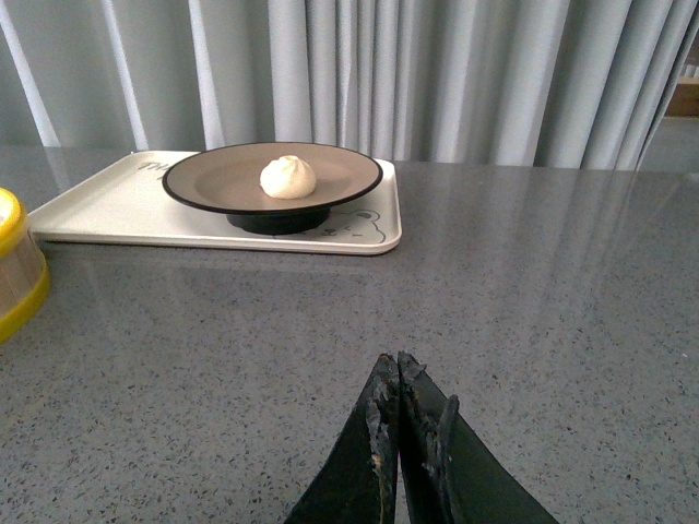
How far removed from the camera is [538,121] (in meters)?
0.65

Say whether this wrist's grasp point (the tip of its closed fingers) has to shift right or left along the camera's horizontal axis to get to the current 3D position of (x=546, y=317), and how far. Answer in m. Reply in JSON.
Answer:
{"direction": "right", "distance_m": 0.143}

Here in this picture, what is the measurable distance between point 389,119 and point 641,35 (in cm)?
34.0

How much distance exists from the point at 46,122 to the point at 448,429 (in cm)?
82.1

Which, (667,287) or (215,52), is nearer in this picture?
(667,287)

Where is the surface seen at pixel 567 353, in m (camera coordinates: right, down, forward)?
(0.149, 0.059, 0.297)

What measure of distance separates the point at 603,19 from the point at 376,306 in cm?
51.4

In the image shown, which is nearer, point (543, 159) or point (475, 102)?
point (475, 102)

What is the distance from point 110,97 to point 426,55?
50.6cm

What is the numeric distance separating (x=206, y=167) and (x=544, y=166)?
1.702ft

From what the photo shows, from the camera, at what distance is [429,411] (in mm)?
77

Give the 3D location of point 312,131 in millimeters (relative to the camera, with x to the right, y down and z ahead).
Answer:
(-57, -209, 668)

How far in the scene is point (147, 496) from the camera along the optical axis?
203 millimetres

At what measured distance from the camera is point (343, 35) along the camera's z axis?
580 mm

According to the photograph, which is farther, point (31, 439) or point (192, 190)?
point (192, 190)

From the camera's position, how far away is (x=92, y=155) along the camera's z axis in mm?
687

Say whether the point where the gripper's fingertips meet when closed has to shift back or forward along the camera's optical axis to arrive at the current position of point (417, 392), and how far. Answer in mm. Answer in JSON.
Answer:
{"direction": "back", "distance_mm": 18}

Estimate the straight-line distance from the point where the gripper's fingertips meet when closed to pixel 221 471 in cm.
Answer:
15.7

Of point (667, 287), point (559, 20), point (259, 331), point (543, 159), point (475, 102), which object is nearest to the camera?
point (259, 331)

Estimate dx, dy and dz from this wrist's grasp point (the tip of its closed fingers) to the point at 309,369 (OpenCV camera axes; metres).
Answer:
(-0.034, 0.043, 0.177)

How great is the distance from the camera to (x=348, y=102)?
0.63 metres

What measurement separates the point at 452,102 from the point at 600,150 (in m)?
0.24

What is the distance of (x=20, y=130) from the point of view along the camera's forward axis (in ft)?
2.36

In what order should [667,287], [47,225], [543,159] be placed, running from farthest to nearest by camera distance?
[543,159] > [47,225] > [667,287]

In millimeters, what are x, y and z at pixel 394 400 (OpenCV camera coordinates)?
(8, 25, 80)

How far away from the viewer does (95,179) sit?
0.54 m

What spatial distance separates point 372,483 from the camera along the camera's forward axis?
0.203 ft
